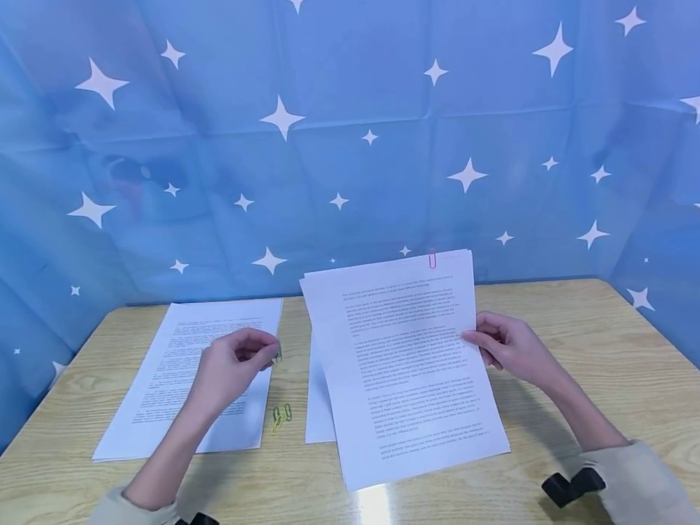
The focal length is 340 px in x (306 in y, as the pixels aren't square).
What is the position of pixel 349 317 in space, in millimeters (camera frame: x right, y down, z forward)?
(0, 78, 442)

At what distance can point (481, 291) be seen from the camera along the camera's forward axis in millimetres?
684

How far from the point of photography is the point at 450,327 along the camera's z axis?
45.1 cm

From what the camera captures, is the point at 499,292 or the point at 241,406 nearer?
the point at 241,406

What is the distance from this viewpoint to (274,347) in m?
0.45

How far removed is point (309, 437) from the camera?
458 mm

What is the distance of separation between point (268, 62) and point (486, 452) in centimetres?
61.9

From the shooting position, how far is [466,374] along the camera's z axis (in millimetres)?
453

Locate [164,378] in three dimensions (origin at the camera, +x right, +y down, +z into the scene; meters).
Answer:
(-0.289, 0.200, 0.548)

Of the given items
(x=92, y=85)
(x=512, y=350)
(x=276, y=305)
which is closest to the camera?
(x=512, y=350)

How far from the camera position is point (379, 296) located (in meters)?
0.43

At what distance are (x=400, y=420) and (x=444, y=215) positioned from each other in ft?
1.22

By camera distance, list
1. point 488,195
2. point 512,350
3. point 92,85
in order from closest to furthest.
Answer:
point 512,350
point 92,85
point 488,195

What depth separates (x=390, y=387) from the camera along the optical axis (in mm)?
454

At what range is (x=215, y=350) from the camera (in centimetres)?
39.1

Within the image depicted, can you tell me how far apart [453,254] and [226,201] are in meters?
0.39

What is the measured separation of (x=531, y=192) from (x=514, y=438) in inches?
16.63

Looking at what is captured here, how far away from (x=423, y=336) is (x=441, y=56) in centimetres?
41.3

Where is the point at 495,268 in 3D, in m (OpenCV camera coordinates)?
(0.290, 0.013, 0.673)

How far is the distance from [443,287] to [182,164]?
1.458 feet

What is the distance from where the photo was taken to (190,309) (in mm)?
672

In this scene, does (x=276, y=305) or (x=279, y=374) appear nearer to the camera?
(x=279, y=374)

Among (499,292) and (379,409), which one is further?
(499,292)
